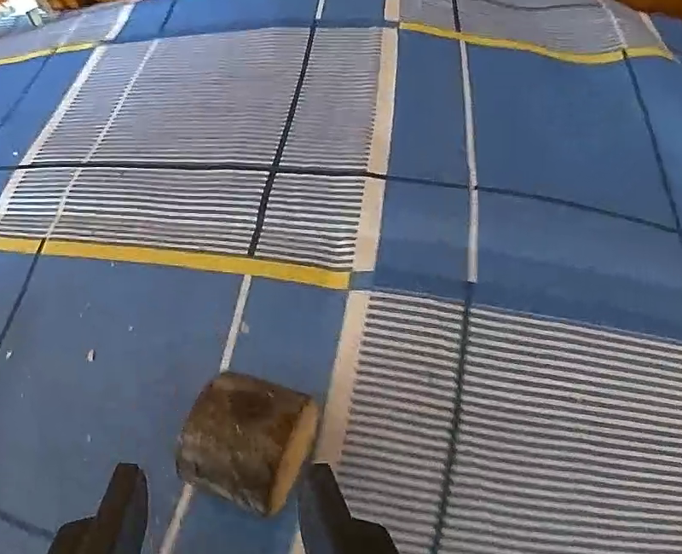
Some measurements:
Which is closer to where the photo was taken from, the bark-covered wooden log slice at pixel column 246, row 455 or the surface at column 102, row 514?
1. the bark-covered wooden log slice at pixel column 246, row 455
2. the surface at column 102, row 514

2

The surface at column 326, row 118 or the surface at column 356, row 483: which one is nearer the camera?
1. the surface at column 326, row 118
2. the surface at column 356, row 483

2

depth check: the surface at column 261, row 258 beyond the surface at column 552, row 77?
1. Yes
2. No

2

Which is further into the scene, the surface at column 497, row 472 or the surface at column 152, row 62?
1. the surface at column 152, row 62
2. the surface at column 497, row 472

1

